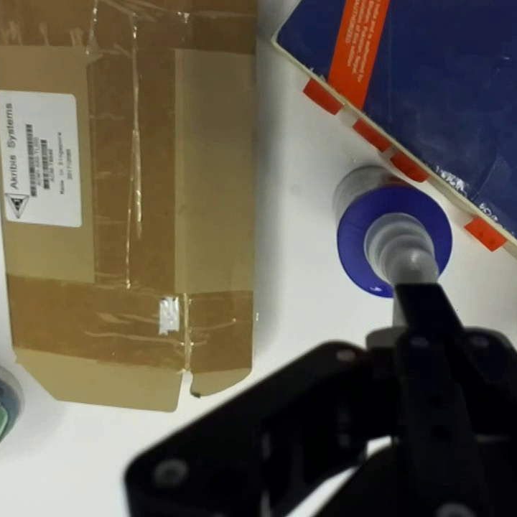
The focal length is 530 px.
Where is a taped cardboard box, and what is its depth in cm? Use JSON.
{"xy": [123, 92], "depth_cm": 28.5}
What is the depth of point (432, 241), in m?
0.218
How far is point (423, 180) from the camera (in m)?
0.338
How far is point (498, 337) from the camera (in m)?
0.131
